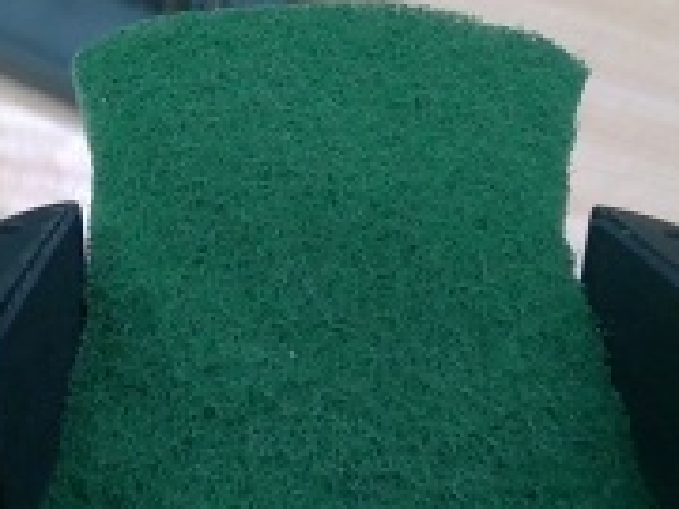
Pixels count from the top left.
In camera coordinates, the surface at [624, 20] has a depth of 25 centimetres.
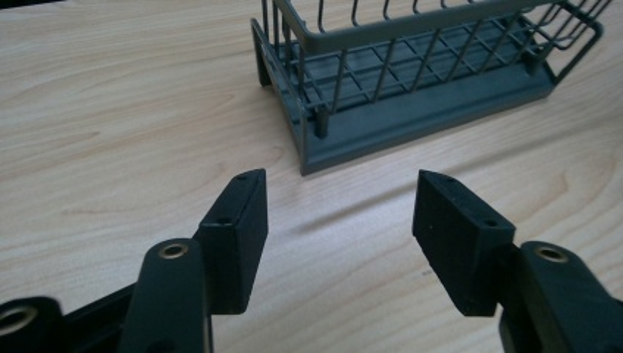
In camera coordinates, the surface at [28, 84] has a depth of 24 centimetres.
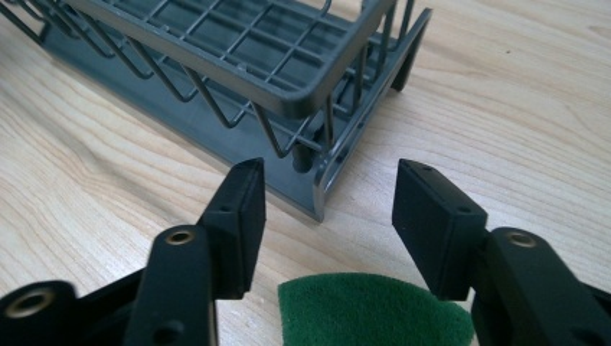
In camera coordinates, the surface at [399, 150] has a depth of 17 centimetres.
